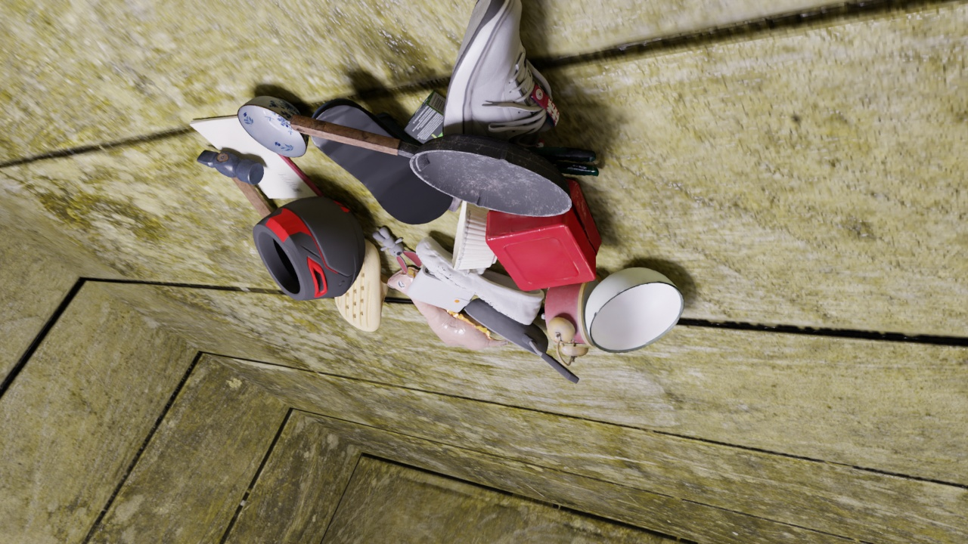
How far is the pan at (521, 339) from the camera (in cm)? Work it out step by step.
Edges: (464, 307), (579, 379)
Actual span parallel to the image plane ≈ 24.3 cm
Apparent span = √((579 − 464)² + (379 − 307)²) = 136 px
Focal length ≈ 690 px
Depth = focal length × actual span ÷ apparent span = 690 × 24.3 ÷ 136 = 123.3 cm
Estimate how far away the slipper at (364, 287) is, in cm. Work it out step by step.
Edges: (378, 250), (343, 318)
Actual span parallel to the image plane ≈ 15.8 cm
Apparent span = √((378 − 343)² + (318 − 250)²) = 76 px
Depth = focal length × actual span ÷ apparent span = 690 × 15.8 ÷ 76 = 143.4 cm
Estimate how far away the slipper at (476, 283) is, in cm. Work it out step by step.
Edges: (415, 250), (539, 311)
Actual span parallel to the image plane ≈ 24.4 cm
Apparent span = √((539 − 415)² + (311 − 250)²) = 138 px
Depth = focal length × actual span ÷ apparent span = 690 × 24.4 ÷ 138 = 122.0 cm
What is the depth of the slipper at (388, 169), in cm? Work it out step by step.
Edges: (319, 107), (439, 217)
Actual span parallel to the image plane ≈ 23.4 cm
Apparent span = √((439 − 319)² + (217 − 107)²) = 163 px
Depth = focal length × actual span ÷ apparent span = 690 × 23.4 ÷ 163 = 99.1 cm
